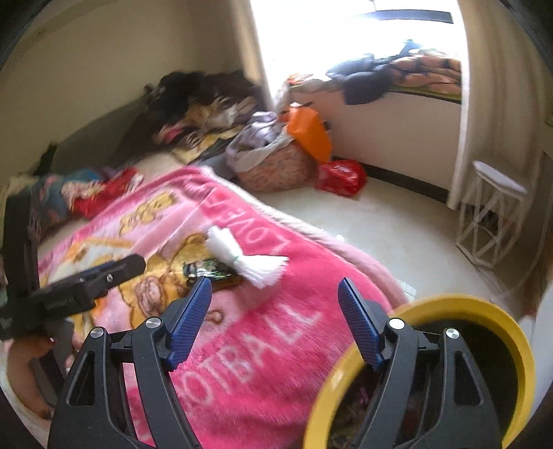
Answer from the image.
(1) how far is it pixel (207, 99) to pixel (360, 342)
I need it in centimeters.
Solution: I get 176.5 cm.
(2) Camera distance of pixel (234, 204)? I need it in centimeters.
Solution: About 43.6 cm from the camera.
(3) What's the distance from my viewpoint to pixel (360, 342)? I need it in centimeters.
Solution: Maybe 7.9 cm.
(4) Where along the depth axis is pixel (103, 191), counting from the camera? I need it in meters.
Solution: It's 0.884 m away.
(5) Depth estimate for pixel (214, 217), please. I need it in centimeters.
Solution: Roughly 40.1 cm from the viewpoint.
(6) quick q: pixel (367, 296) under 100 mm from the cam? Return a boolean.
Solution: false
